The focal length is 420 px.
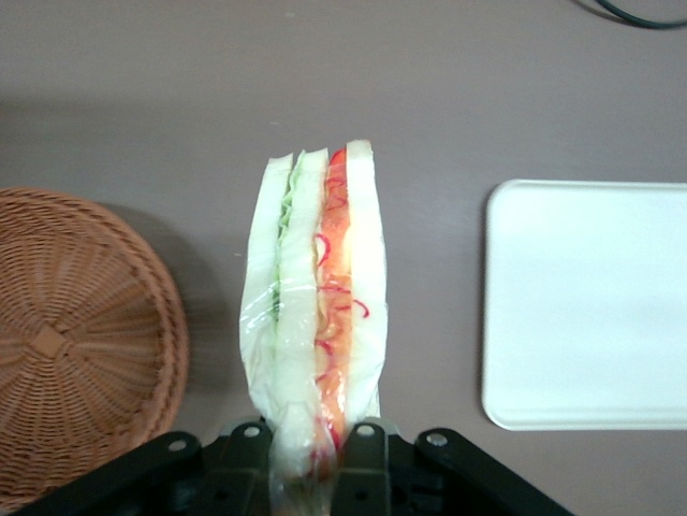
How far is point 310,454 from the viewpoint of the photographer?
0.382ft

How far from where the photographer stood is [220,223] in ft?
1.42

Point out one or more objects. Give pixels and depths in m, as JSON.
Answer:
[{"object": "tray", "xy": [585, 301], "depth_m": 0.450}]

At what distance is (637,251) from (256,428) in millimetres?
482

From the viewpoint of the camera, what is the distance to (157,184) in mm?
428

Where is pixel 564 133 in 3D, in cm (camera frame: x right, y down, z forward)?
(23.5, -14.0, 44.6)

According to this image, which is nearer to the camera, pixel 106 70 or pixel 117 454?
pixel 117 454

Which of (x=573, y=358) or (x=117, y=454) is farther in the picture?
(x=573, y=358)

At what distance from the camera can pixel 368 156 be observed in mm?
179

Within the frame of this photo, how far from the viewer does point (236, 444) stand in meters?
0.11

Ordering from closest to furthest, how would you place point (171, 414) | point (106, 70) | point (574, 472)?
point (171, 414), point (106, 70), point (574, 472)

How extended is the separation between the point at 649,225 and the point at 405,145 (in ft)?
0.93

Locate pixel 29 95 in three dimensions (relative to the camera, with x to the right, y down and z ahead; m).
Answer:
(-0.321, -0.170, 0.420)

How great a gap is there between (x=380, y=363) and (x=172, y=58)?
0.42 metres

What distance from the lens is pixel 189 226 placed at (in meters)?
0.43

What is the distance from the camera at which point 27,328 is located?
410mm

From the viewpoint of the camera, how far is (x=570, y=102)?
0.45 m

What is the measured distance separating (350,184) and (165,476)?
11.7 centimetres
